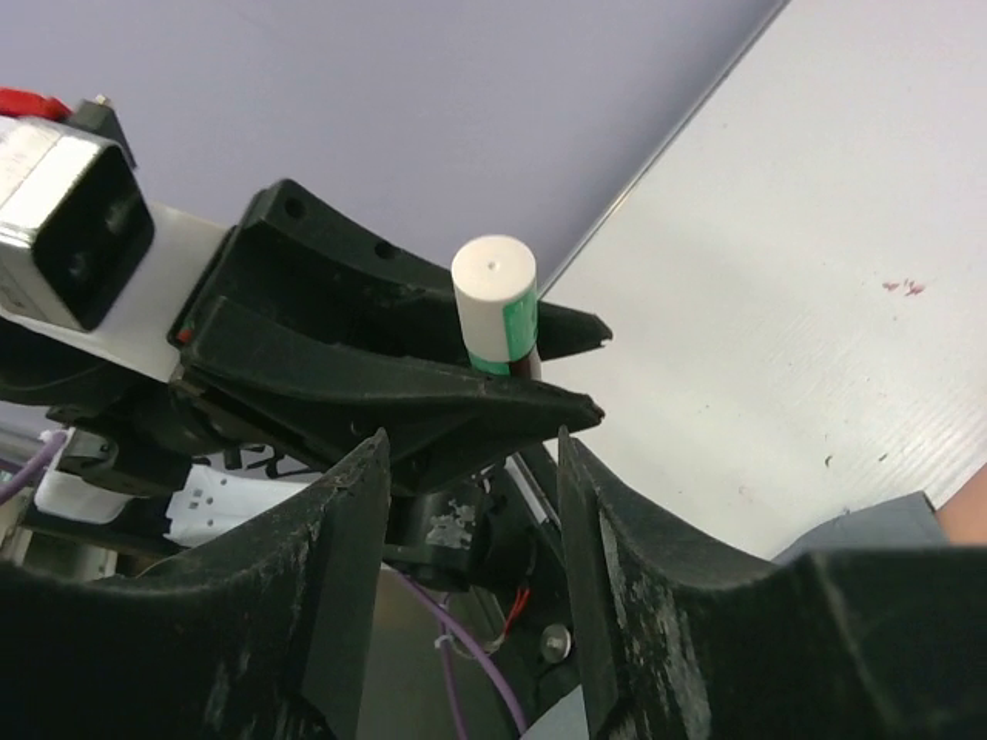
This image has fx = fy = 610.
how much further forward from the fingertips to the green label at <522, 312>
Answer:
38 millimeters forward.
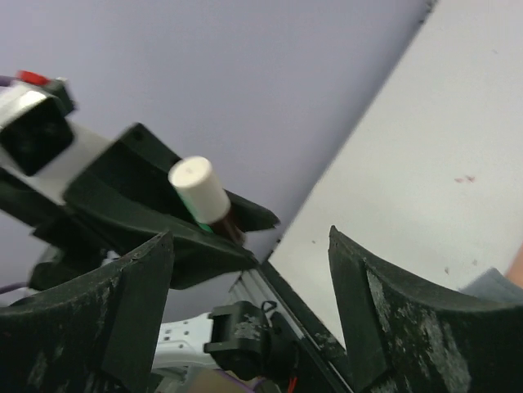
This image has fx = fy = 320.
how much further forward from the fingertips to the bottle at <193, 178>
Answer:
34 millimeters forward.
